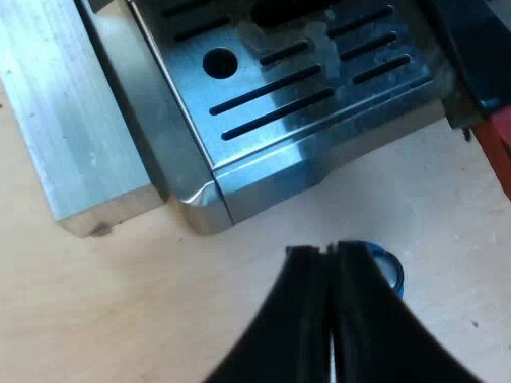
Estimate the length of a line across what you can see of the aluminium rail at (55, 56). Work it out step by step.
True span ≈ 5.0 cm
Endpoints: (1, 80), (90, 42)
Span in the image = sqrt((90 - 1)^2 + (80 - 42)^2) = 97 px
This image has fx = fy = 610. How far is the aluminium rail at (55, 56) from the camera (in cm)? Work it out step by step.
Depth = focal length * true span / span in the image = 610 * 5.0 / 97 = 31.4 cm
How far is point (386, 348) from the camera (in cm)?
8.0
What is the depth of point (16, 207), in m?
0.363
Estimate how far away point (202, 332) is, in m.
0.352
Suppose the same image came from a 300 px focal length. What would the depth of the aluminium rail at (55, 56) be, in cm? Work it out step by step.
Depth = focal length * true span / span in the image = 300 * 5.0 / 97 = 15.5 cm
